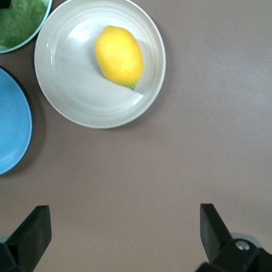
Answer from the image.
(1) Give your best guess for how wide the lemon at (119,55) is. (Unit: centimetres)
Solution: 7.6cm.
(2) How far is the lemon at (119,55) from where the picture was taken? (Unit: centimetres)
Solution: 33.8cm.
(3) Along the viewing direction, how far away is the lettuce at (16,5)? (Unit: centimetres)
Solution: 38.3cm.
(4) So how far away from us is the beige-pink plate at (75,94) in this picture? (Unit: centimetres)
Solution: 40.9cm.
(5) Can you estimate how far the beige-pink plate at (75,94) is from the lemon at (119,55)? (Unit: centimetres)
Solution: 11.5cm.
